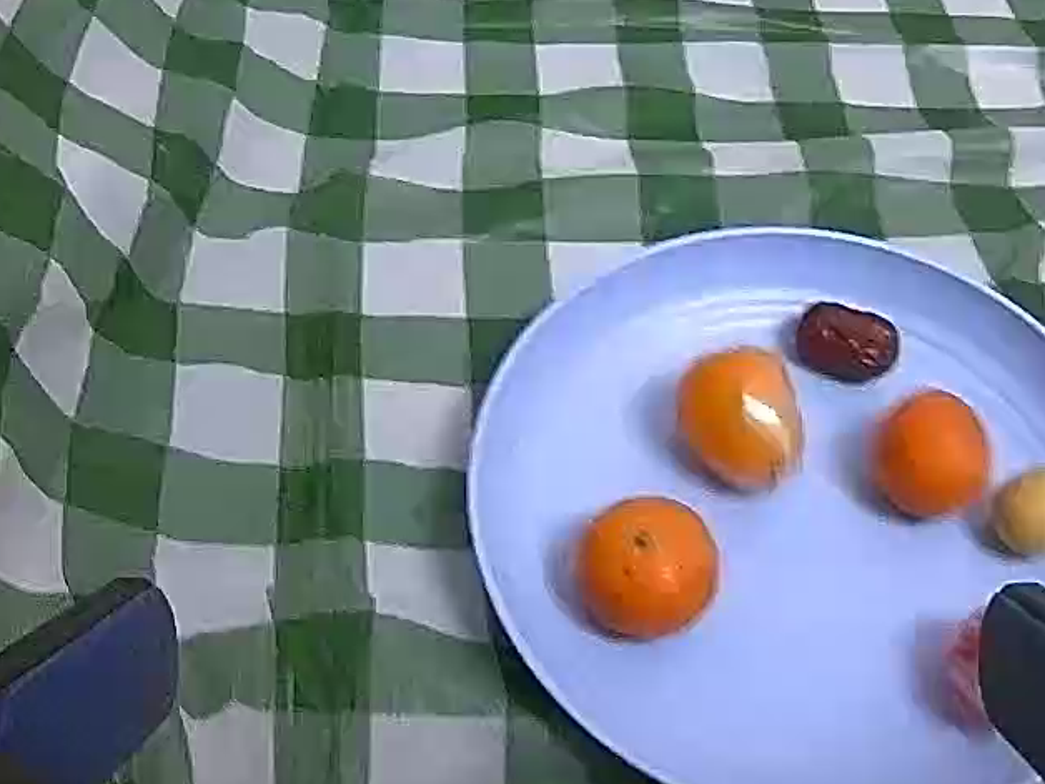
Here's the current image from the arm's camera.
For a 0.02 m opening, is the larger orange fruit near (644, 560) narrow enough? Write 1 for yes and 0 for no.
0
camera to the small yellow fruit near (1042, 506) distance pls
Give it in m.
0.339 m.
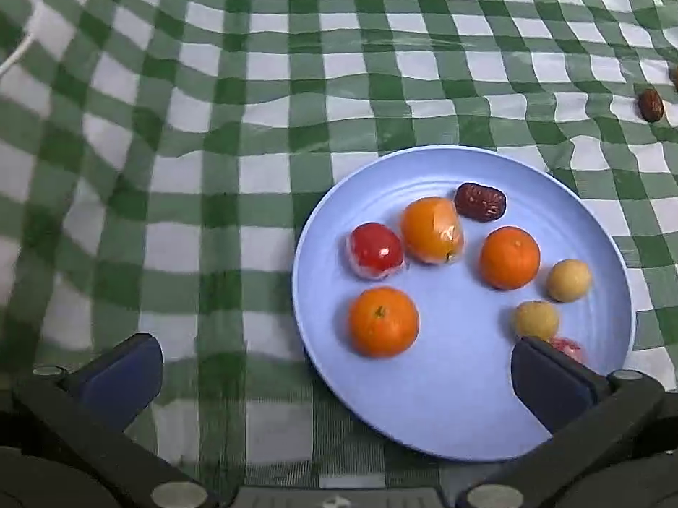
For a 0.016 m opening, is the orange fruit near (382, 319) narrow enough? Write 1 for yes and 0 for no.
0
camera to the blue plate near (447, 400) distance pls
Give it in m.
0.266 m.
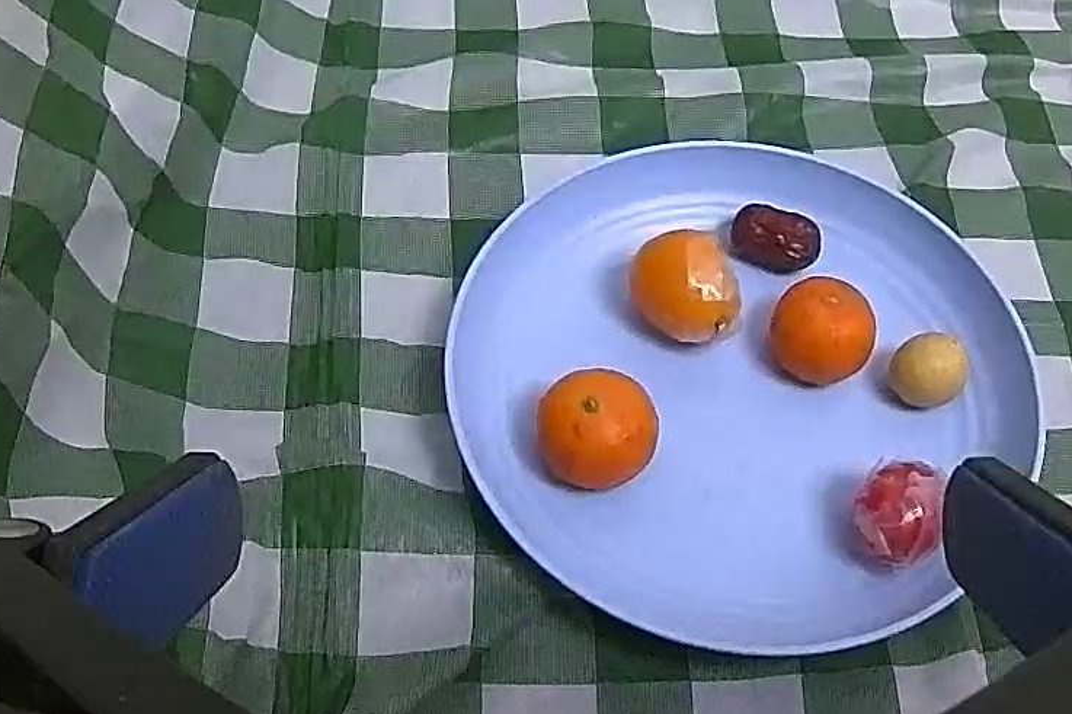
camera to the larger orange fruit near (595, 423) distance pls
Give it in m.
0.320 m.
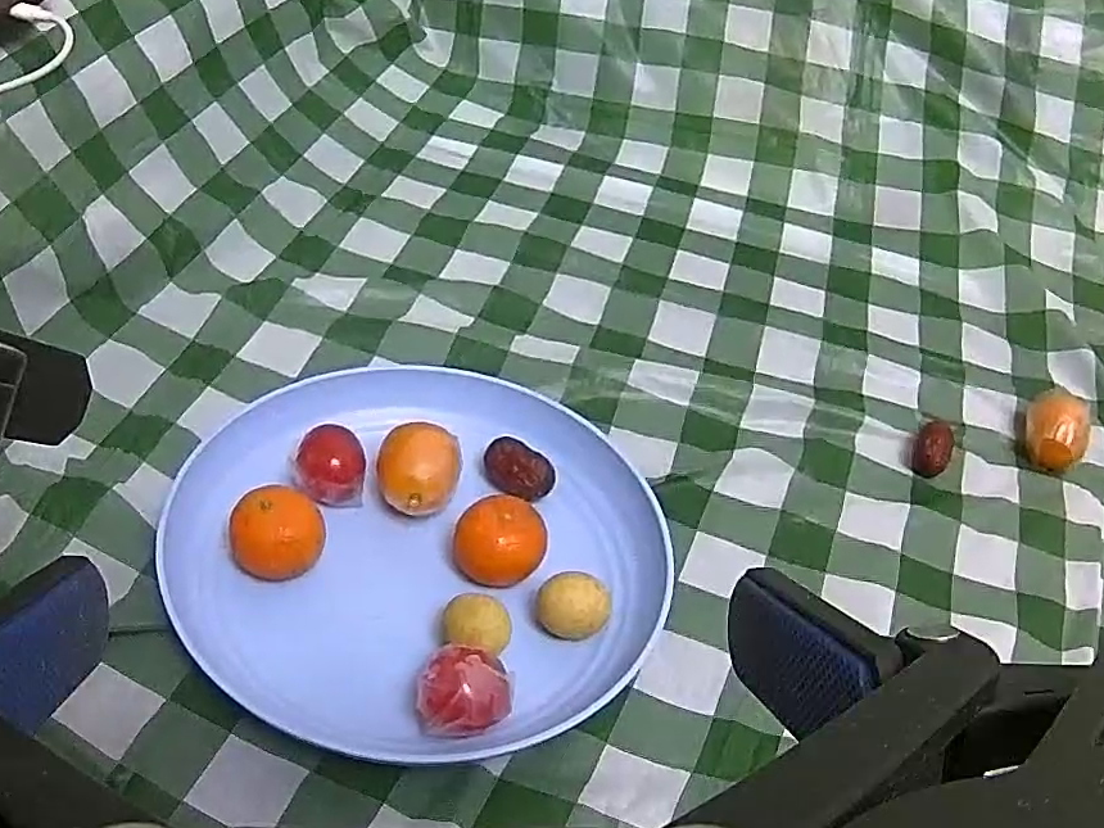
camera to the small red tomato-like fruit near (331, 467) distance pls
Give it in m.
0.395 m.
